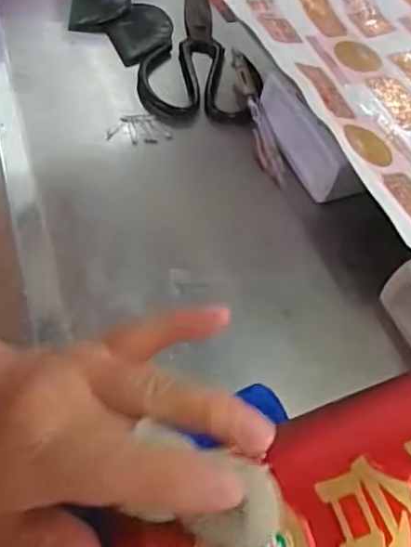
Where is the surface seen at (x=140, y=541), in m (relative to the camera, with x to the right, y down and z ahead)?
(-0.023, 0.093, 0.239)

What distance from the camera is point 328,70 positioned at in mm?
475

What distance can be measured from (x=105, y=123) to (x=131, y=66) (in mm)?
77

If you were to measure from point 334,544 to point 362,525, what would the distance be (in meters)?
0.012

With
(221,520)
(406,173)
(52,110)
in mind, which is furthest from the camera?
(52,110)

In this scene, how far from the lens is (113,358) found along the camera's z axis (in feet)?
0.867

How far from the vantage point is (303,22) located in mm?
495

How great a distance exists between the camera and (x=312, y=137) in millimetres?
446

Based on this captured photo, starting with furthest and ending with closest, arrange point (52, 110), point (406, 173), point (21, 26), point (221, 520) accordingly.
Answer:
point (21, 26), point (52, 110), point (406, 173), point (221, 520)

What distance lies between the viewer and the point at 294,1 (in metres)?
0.502

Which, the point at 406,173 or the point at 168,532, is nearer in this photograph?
the point at 168,532

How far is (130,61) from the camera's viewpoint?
517mm

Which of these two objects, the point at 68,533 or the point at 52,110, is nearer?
the point at 68,533

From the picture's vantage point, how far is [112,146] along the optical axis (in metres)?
0.467

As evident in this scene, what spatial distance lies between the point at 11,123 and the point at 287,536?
0.349 m

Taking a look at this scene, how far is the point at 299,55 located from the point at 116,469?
0.362m

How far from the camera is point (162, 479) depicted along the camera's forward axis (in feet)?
0.717

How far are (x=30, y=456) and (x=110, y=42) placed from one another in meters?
0.396

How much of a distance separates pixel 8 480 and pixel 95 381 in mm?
45

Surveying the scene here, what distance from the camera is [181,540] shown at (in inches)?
9.24

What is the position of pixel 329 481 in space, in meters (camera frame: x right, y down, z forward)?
(0.044, 0.072, 0.238)

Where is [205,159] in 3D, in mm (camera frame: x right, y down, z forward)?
(0, -90, 476)

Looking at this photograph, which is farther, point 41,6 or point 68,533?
point 41,6
